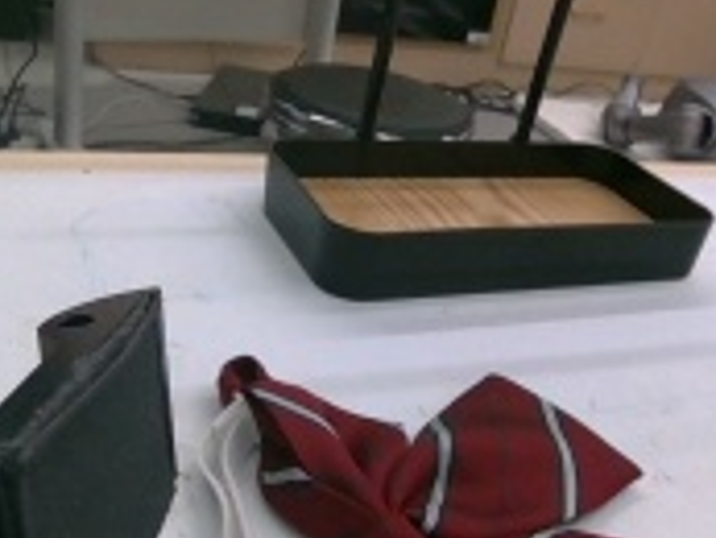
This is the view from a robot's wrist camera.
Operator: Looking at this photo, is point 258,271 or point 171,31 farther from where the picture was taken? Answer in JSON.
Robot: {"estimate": "point 171,31"}
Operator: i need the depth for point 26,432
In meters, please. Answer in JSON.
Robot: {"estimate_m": 0.069}
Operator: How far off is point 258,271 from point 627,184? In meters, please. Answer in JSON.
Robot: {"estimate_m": 0.218}
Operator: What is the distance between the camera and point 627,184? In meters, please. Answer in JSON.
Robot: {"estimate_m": 0.474}
